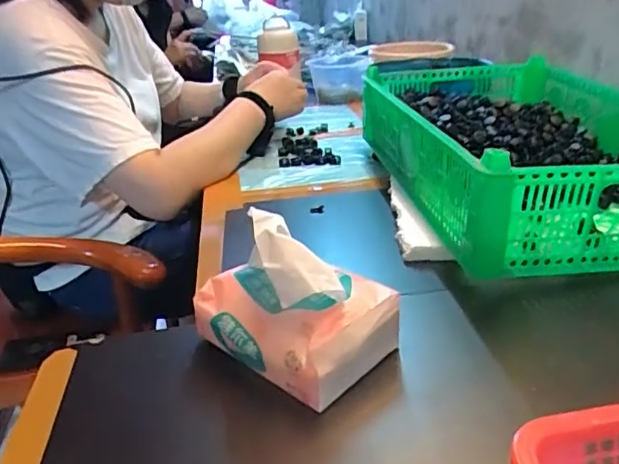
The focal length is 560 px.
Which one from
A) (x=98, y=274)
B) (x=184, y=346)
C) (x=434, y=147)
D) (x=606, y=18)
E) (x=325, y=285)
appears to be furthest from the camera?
(x=98, y=274)

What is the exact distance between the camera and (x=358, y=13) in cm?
202.8

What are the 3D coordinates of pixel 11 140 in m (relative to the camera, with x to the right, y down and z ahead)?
(-0.412, -0.126, 0.775)

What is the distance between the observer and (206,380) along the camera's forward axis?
0.436 meters

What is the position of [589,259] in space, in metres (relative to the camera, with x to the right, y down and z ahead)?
(0.254, 0.025, 0.508)

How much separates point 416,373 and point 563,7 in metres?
0.766

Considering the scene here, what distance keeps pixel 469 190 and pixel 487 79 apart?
448 mm

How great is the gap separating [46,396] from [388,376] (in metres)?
0.282

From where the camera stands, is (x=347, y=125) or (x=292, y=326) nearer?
(x=292, y=326)

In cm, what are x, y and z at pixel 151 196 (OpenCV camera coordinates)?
(-21.3, -4.8, 75.6)

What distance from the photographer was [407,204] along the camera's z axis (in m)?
0.640

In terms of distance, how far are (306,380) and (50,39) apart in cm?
58.8

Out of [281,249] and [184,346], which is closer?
[281,249]

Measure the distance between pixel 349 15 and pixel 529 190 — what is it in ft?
5.942

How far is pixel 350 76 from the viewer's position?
1236mm

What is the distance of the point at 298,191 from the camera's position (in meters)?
0.732

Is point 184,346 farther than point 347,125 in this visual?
No

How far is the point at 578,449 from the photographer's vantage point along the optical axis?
0.865 ft

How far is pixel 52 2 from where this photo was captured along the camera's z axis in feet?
2.519

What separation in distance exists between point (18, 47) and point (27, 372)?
1.577ft

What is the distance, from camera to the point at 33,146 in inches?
30.12

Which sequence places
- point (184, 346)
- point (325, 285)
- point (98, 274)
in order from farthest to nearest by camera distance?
point (98, 274), point (184, 346), point (325, 285)

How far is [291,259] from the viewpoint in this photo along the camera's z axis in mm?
387
